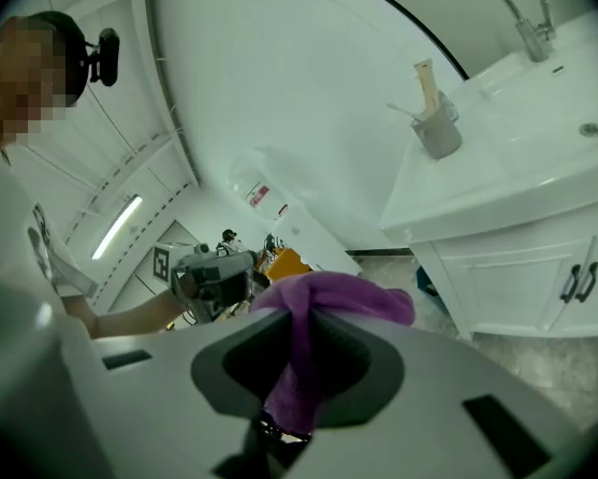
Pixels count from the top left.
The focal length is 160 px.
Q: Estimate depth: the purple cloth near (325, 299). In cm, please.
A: Around 10.9 centimeters.
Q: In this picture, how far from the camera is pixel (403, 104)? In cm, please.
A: Around 40.9 centimeters.
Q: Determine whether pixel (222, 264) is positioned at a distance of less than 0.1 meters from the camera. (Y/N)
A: N.
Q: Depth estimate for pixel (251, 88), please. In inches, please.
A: Around 27.4 inches.
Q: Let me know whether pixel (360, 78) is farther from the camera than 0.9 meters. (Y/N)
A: N.
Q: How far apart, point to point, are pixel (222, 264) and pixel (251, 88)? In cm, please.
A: Around 103.6 centimeters.
